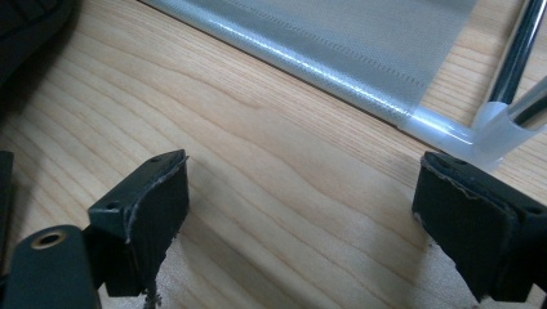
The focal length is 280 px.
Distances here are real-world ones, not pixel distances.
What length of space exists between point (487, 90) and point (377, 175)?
0.068m

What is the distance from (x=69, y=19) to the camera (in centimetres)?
16.0

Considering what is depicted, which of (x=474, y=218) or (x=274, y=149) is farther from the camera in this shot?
(x=274, y=149)

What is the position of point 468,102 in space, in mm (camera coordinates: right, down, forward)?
(85, -23, 121)

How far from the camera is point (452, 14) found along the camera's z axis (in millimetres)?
146

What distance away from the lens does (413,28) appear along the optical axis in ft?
0.463

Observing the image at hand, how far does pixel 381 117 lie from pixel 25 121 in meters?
0.164

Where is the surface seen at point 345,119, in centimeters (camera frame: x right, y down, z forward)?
(3.1, -1.5, 12.0)

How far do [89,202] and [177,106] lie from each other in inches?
2.11

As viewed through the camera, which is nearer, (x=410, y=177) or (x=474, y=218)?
(x=474, y=218)

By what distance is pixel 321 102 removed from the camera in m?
0.124

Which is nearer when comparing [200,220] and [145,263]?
[145,263]

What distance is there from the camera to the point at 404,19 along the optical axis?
0.474 ft

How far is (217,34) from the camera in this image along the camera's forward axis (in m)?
0.143

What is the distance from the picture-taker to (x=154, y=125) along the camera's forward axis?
12.2cm

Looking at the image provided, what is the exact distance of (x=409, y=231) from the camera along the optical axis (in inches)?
3.98

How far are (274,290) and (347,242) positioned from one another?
1.20 inches

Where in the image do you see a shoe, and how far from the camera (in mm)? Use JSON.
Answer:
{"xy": [25, 25], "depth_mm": 138}
